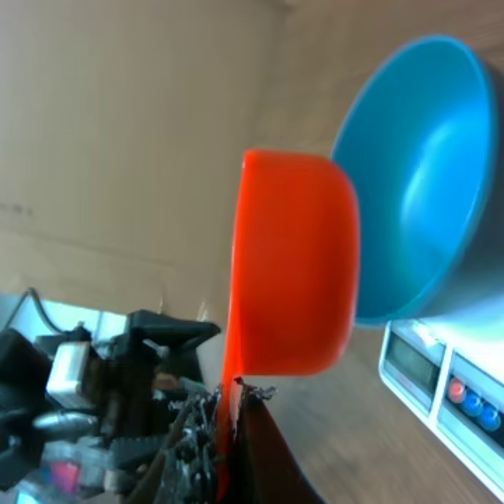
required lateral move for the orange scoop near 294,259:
Right
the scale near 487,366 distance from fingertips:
229 mm
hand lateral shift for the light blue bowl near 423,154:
130 mm to the right
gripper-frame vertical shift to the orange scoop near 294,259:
30 mm up
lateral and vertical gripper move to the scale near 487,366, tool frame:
147 mm to the right / 102 mm down
